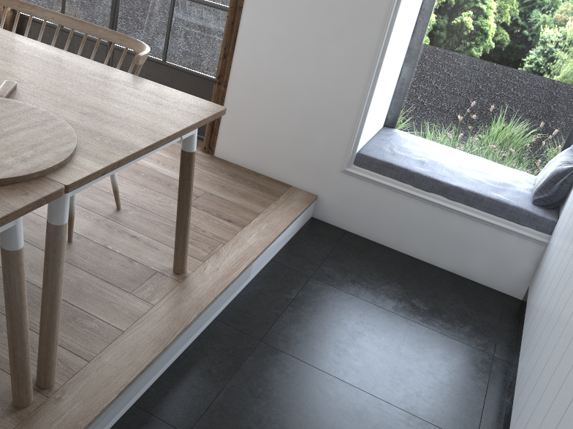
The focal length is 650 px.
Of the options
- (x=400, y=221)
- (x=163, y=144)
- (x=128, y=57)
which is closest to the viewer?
(x=163, y=144)

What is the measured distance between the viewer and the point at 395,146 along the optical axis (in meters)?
3.72

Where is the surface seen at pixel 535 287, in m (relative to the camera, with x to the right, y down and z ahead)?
(1.15, 0.34, 3.15)

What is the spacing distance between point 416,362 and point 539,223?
1.03m

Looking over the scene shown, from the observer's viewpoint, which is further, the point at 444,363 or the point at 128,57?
the point at 128,57

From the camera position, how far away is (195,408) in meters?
2.28

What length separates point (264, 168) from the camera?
3771 millimetres

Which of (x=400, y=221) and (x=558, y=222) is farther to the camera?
(x=400, y=221)

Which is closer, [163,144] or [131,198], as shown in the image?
[163,144]

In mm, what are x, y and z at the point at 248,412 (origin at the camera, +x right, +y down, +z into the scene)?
(-134, 702, 2334)

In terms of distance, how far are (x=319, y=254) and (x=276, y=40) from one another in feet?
3.85

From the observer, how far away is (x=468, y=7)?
3615 millimetres

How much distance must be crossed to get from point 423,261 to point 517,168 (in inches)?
32.0

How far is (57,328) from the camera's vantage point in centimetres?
195

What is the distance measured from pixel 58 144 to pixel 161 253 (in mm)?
1099

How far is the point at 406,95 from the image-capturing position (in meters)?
3.91

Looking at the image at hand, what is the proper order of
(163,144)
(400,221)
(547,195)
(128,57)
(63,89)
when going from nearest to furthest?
(163,144)
(63,89)
(547,195)
(400,221)
(128,57)

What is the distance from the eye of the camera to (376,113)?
3.66 metres

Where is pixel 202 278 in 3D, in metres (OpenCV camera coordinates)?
(-0.36, 0.27, 2.73)

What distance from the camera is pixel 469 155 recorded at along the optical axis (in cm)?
384

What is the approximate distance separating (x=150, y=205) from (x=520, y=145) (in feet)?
6.93

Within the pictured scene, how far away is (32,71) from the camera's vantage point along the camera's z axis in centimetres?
232

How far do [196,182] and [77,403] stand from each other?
171cm
